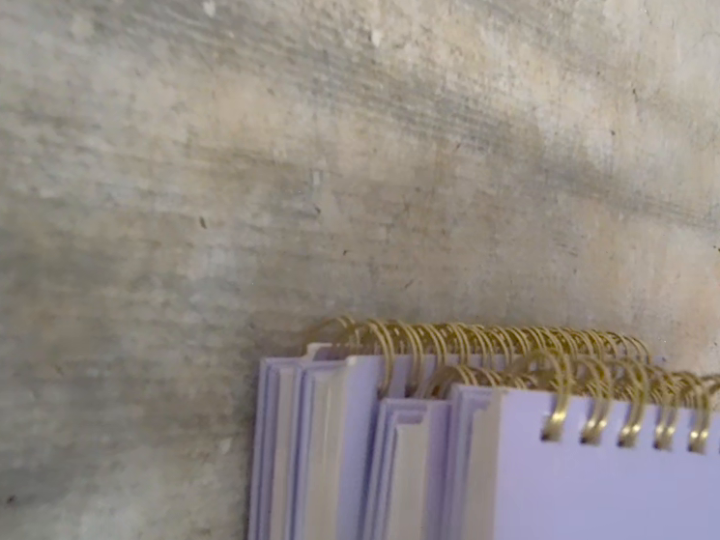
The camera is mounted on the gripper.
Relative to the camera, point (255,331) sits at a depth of 0.136 m.
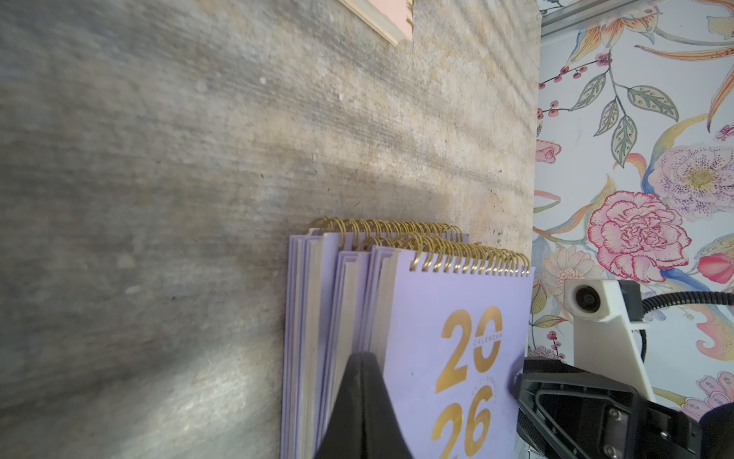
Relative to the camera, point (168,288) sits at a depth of 0.091 m.
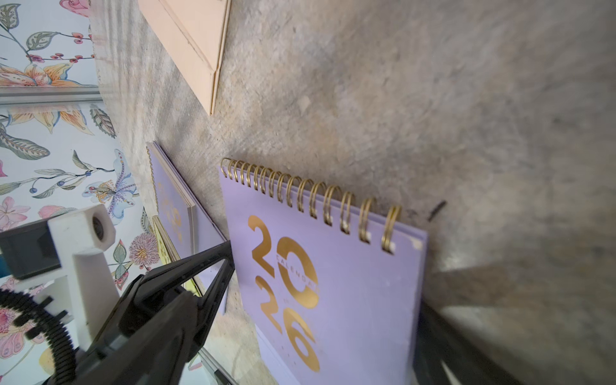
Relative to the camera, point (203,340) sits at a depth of 0.174 m.
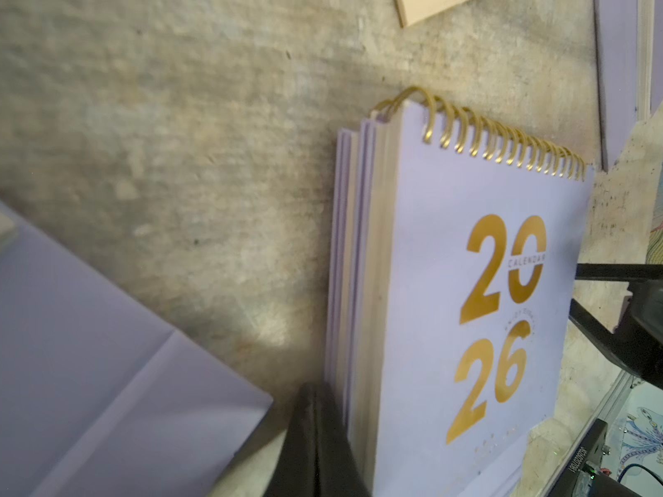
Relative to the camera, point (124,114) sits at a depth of 0.058 m.
